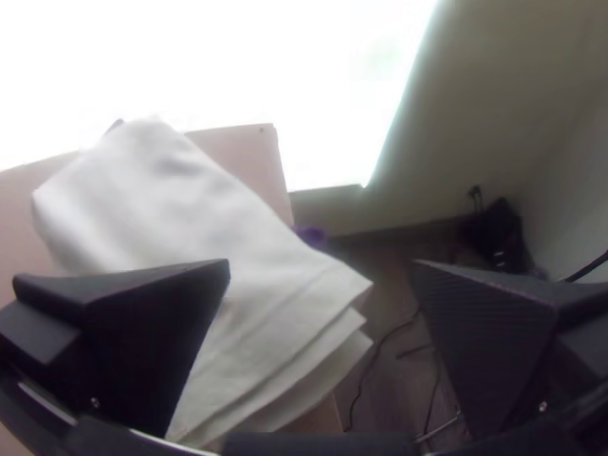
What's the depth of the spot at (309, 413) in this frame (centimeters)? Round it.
The depth is 26 centimeters.

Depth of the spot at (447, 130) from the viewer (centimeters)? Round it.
76 centimeters, roughly.

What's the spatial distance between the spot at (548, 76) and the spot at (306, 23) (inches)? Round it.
Roughly 31 inches in a straight line.

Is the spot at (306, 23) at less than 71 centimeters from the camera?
yes

